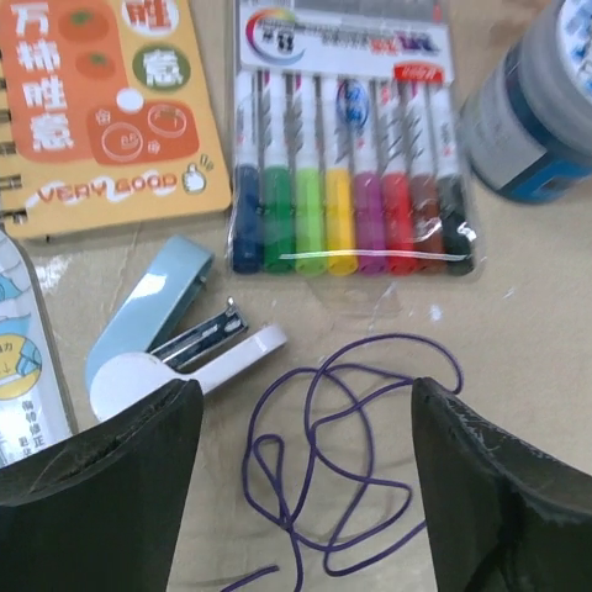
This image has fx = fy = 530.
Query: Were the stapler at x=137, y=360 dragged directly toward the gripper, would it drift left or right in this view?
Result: right
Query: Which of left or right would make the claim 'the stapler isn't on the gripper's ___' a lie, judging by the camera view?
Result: left
